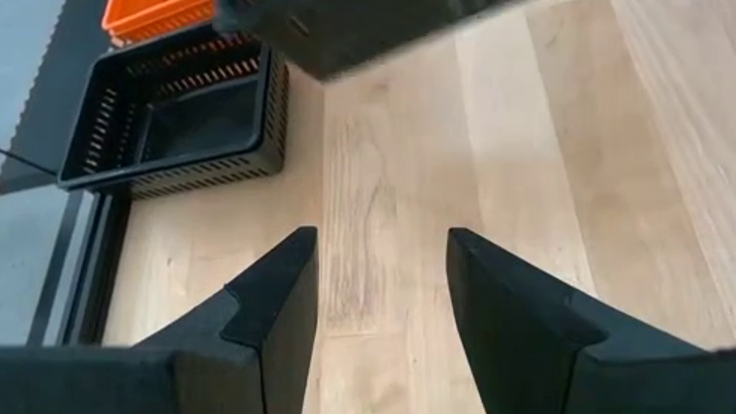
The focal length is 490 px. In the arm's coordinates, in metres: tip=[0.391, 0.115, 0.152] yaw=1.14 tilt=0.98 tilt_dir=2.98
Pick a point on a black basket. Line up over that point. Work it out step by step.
Black basket: pixel (179, 124)
Where the gripper would land: (483, 378)
Gap right in the image ≈ -0.201 m
Gap up in the image ≈ 0.201 m
Image right, in the arm's axes = (cos(yaw), sin(yaw)) = (cos(1.14), sin(1.14)) = (0.418, 0.909)
Image up, in the arm's axes = (-sin(yaw), cos(yaw)) = (-0.909, 0.418)
Move = gap right × image right + gap up × image up = -0.201 × (0.418, 0.909) + 0.201 × (-0.909, 0.418) = (-0.267, -0.099) m
Goal = tip + move = (0.391, 0.115) + (-0.267, -0.099) = (0.124, 0.016) m
Distance to move = √((-0.267)² + (-0.099)²) = 0.285 m
Lined up already (within 0.02 m)? 0.285 ≥ 0.02, so no
